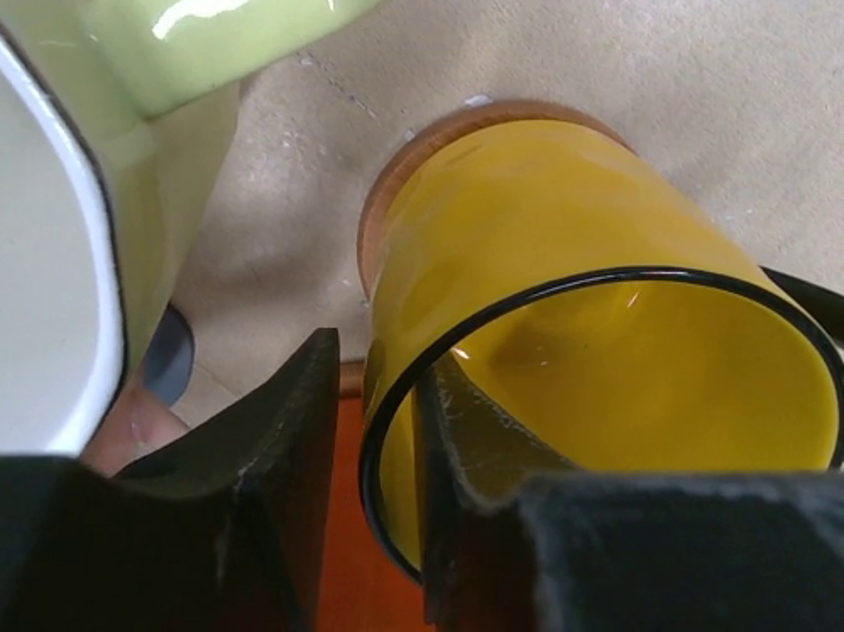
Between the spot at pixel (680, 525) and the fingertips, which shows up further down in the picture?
In the picture, the spot at pixel (680, 525) appears further down.

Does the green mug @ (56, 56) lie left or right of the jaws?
Left, as far as I can tell.

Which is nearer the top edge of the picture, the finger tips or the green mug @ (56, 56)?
The green mug @ (56, 56) is nearer the top of the picture than the finger tips.

